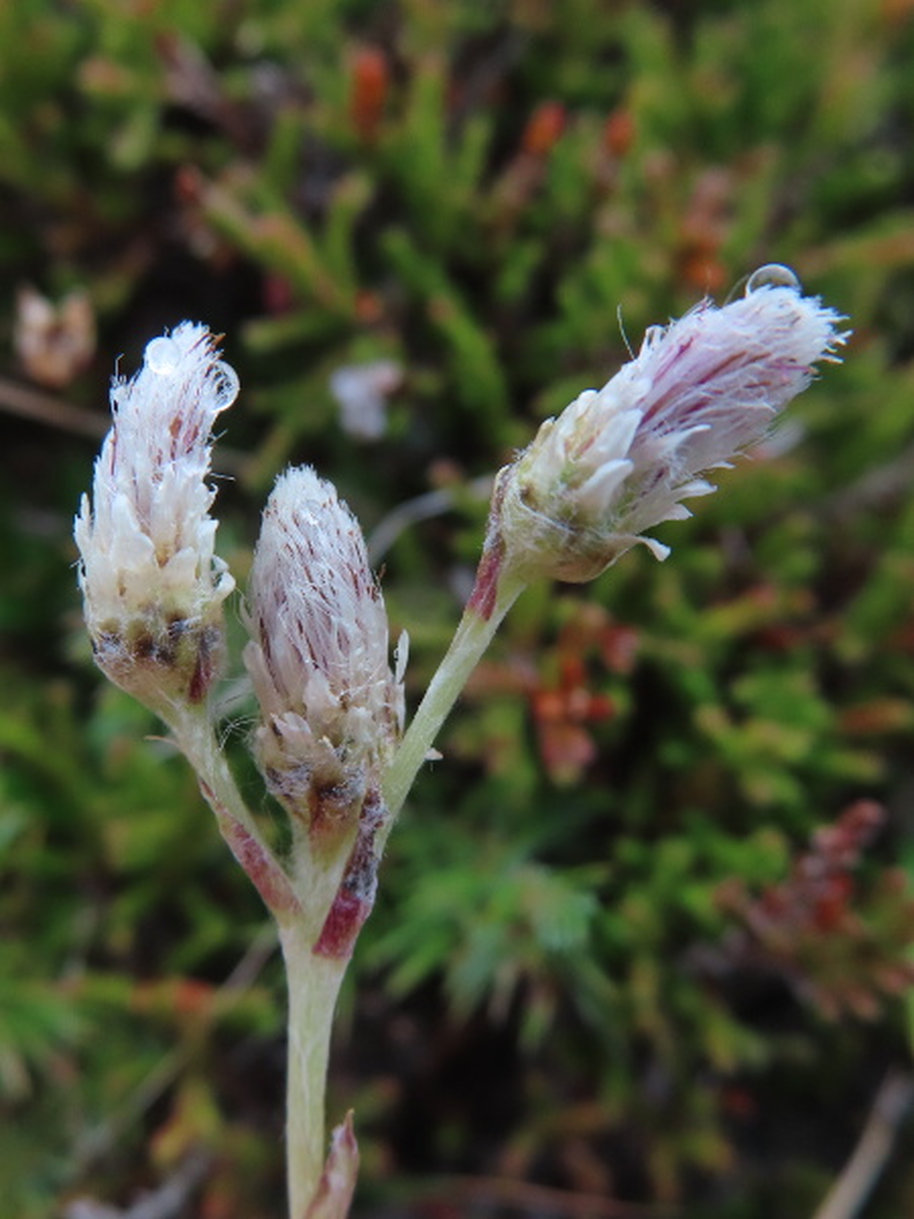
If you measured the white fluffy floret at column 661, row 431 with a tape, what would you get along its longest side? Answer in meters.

0.011 m

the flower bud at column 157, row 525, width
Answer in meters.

0.004 m

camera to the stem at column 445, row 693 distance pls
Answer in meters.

0.051 m

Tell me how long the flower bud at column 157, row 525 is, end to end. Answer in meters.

0.010 m

